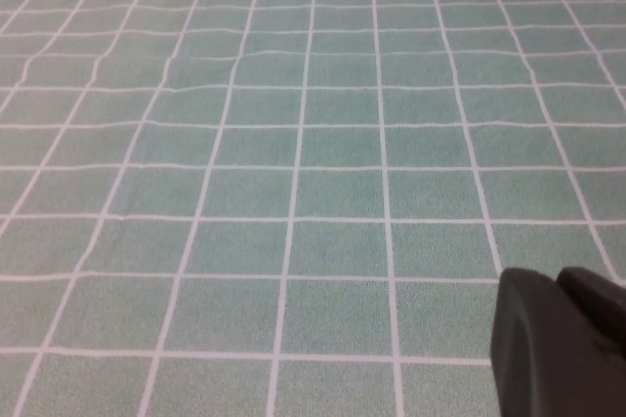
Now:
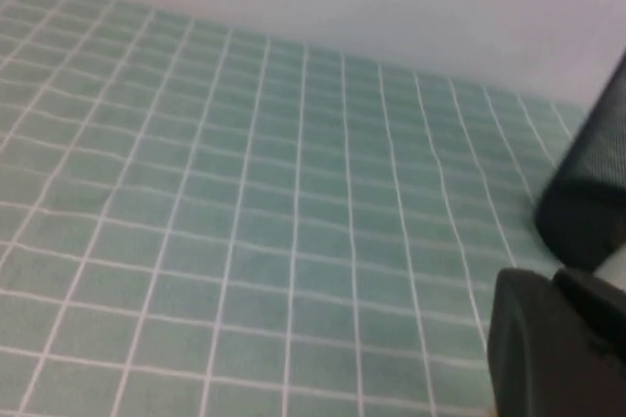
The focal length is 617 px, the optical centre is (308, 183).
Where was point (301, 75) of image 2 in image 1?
out of view
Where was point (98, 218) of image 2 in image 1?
[227, 86]
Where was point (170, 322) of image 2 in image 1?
[331, 169]
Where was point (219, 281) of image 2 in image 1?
[377, 123]
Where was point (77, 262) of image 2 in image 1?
[214, 130]
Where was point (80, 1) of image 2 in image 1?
out of view
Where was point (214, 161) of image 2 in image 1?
[340, 15]
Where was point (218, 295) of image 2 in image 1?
[380, 136]
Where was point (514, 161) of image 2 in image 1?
out of view
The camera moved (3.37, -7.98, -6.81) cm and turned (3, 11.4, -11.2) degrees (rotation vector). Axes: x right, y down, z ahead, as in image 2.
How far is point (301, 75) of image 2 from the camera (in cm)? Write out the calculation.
In image 1: out of view, so can't triangulate
Depth by eye ≈ 66.3 cm
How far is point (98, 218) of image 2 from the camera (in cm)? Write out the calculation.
In image 1: (227, 86)
Lens distortion: small
Without the rotation = (227, 86) rotated by (-3, -11.4, 11.2) degrees = (117, 89)
Parallax in y = 89 − 218 = -129 px
Pixels from centre = 89 − 183 = -94 px
Depth = (focal length × move down − pixels from centre × move ahead) ÷ parallax = (617 × (-7.98) − (-94) × (-6.81)) ÷ (-129) = (-4923.66 − 640.14) ÷ (-129) = -5563.8 ÷ (-129) = 43.1 cm
